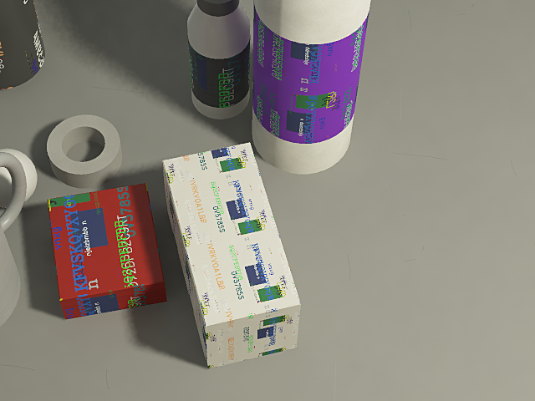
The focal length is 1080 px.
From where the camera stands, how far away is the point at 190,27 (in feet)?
2.538

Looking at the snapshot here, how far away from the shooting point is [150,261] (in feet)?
2.421

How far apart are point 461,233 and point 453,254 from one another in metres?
0.019

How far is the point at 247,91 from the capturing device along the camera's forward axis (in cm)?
83.3

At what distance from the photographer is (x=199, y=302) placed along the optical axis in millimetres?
682

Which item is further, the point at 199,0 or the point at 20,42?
the point at 20,42

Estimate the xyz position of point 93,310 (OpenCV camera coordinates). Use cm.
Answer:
(-12.0, 7.5, 74.4)

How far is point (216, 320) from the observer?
26.57 inches

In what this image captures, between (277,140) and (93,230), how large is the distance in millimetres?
148

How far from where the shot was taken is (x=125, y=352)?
0.736 m

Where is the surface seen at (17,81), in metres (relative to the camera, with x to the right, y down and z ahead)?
(-0.194, -0.093, 0.843)

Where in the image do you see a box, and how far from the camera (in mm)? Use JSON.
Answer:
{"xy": [105, 251], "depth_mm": 742}

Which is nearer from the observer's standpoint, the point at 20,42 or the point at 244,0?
the point at 20,42

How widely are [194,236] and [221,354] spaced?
8.1 centimetres

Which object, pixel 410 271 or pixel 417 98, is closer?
pixel 410 271

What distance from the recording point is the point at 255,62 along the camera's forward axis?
2.445ft

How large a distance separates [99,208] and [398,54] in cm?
28.2

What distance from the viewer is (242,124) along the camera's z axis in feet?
2.752
